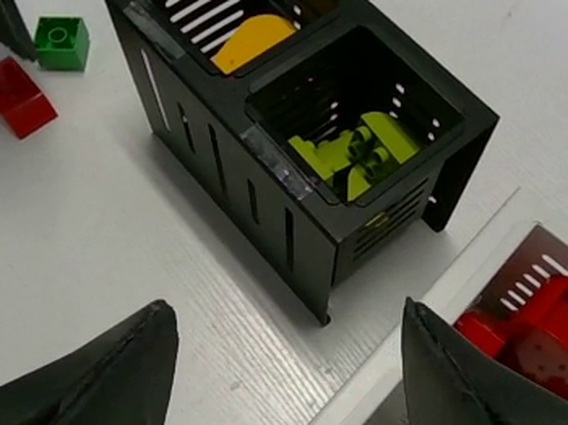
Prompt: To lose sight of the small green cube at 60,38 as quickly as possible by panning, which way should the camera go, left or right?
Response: right

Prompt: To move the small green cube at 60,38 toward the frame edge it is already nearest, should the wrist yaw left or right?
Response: right

